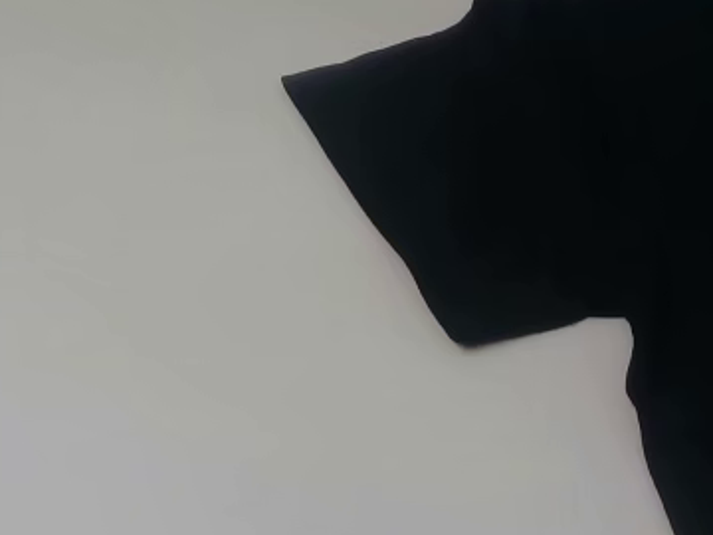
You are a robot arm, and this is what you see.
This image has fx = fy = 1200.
closest between the spot at x=143, y=201 and the spot at x=256, y=24: The spot at x=143, y=201
camera-to-white bench at x=16, y=286 distance: 480 millimeters
estimated depth of the spot at x=54, y=209: 511 millimeters
the spot at x=551, y=147 distance from viewpoint: 530 millimeters
more remote of the spot at x=387, y=175 and the spot at x=470, y=466: The spot at x=387, y=175
the spot at x=20, y=393 depth estimate: 444 millimeters
